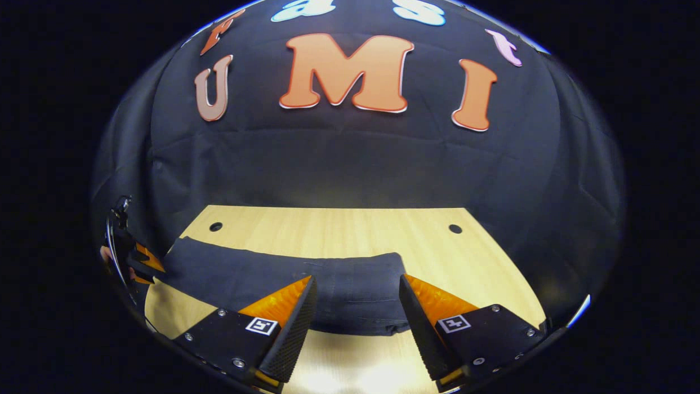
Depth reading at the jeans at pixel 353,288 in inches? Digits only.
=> 12.8
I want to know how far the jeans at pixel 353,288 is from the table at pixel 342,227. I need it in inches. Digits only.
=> 10.3
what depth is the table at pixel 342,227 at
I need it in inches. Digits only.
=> 22.2
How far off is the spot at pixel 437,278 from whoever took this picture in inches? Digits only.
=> 14.6
